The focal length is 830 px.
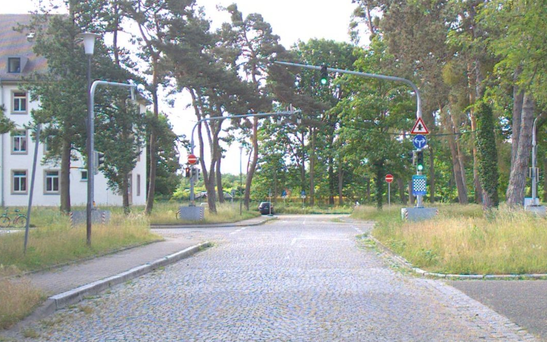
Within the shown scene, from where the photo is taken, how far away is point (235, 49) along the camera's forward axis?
7899cm

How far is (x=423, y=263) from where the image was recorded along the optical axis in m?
19.1

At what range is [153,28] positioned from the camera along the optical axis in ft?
176

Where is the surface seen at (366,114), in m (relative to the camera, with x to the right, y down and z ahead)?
(7.34, -4.21, 65.13)

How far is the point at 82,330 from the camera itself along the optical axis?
1017 centimetres

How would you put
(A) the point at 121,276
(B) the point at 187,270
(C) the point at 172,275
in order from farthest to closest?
(B) the point at 187,270, (C) the point at 172,275, (A) the point at 121,276

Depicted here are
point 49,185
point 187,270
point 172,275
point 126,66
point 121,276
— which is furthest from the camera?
point 49,185

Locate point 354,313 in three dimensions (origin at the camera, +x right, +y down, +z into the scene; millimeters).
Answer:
(1099, 1850, 11179)

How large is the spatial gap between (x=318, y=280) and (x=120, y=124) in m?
37.1

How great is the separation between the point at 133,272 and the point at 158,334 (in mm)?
7960

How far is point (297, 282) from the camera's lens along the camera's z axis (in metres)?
15.1

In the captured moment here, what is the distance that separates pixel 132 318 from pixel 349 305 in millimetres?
3067

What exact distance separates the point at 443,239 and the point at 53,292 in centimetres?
1030

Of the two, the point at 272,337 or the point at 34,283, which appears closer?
the point at 272,337

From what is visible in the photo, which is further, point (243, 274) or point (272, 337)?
point (243, 274)

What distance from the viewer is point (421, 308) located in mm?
11700

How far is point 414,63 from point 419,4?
117 feet

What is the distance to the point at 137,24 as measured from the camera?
5323 centimetres

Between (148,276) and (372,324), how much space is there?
8772mm

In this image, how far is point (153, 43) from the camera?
176 ft

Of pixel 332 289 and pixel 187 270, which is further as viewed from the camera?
pixel 187 270

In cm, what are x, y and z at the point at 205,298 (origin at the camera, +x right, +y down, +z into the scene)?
(-106, 191, 1300)

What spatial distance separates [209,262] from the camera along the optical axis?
2145 centimetres
